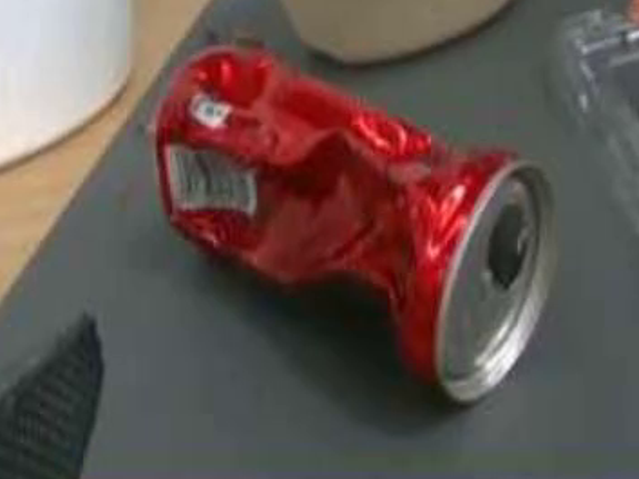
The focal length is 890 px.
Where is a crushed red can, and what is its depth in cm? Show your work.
Pixel: (288, 178)
Endpoints: (169, 86), (539, 310)
Size in the image = √((539 - 169)² + (310 - 86)²) = 433 px
Physical size ≈ 13.2 cm
Depth = focal length × physical size / size in the image = 890 × 13.2 / 433 = 27.1 cm
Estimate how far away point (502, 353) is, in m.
0.243
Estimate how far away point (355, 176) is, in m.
0.245
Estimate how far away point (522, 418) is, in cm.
23.4
